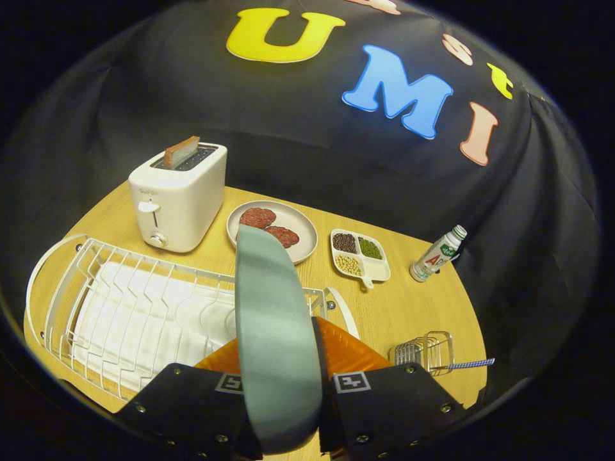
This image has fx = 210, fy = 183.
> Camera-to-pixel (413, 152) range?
60.4 centimetres
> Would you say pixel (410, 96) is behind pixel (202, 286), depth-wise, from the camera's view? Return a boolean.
True
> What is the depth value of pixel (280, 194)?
68.9 centimetres
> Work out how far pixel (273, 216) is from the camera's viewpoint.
50.0 centimetres
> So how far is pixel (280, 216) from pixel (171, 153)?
31.4 centimetres
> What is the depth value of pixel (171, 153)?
26.5 centimetres
